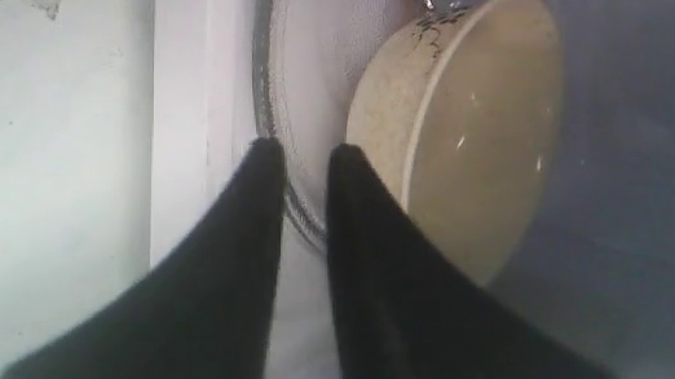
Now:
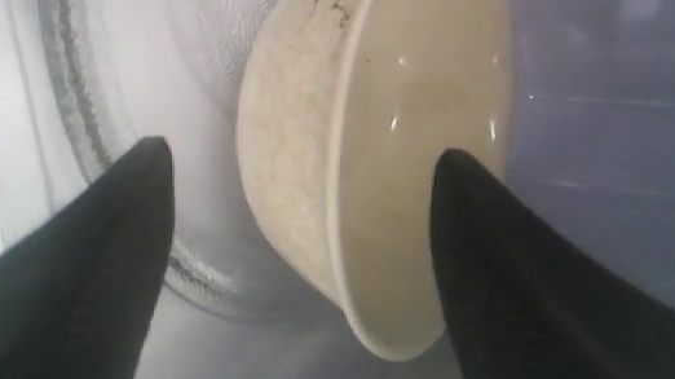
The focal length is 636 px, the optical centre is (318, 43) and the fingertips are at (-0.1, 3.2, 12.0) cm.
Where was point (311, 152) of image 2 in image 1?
[400, 132]
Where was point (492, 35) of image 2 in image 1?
[548, 93]
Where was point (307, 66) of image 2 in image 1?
[407, 78]
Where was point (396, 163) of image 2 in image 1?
[456, 171]
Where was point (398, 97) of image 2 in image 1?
[467, 124]
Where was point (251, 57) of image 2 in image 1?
[367, 68]
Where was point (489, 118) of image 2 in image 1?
[537, 155]
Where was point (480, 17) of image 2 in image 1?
[541, 77]
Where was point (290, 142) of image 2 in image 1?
[387, 123]
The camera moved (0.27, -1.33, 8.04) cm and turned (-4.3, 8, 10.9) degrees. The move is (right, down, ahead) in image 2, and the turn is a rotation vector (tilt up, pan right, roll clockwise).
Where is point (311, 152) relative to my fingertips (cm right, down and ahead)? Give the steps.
Match in image 1: (400, 132)
Lens distortion: small
Corrected for the turn = (400, 132) rotated by (4.3, -8, -10.9) degrees = (322, 75)
Disparity in y = 75 − 152 = -77 px
Pixels from centre = 75 − 43 = 32 px
Depth = (focal length × move down − pixels from centre × move ahead) ÷ disparity = (636 × (-1.33) − 32 × 8.04) ÷ (-77) = (-845.88 − 257.28) ÷ (-77) = -1103.16 ÷ (-77) = 14.3 cm
Right of the camera = (x − centre x) × depth ÷ focal length = (311 − 318) × 14.3 ÷ 636 = -0.2 cm
Down from the camera = (y − centre y) × depth ÷ focal length = (152 − 43) × 14.3 ÷ 636 = 2.5 cm
Offset = (right, down, depth) − fingertips = (-0.2, 2.5, 14.3) − (-0.1, 3.2, 12.0) = (-0.1, -0.7, 2.3) cm
Would closing now pinch that exact spot? no
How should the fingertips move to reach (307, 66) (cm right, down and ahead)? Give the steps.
Match in image 1: (407, 78)
Lens distortion: small
Corrected for the turn = (407, 78) rotated by (4.3, -8, -10.9) degrees = (319, 21)
Disparity in y = 21 − 66 = -45 px
Pixels from centre = 21 − 43 = -22 px
Depth = (focal length × move down − pixels from centre × move ahead) ÷ disparity = (636 × (-1.33) − (-22) × 8.04) ÷ (-45) = (-845.88 − (-176.88)) ÷ (-45) = -669 ÷ (-45) = 14.9 cm
Right of the camera = (x − centre x) × depth ÷ focal length = (307 − 318) × 14.9 ÷ 636 = -0.3 cm
Down from the camera = (y − centre y) × depth ÷ focal length = (66 − 43) × 14.9 ÷ 636 = 0.5 cm
Offset = (right, down, depth) − fingertips = (-0.3, 0.5, 14.9) − (-0.1, 3.2, 12.0) = (-0.2, -2.7, 2.9) cm
Would closing now pinch that exact spot? no
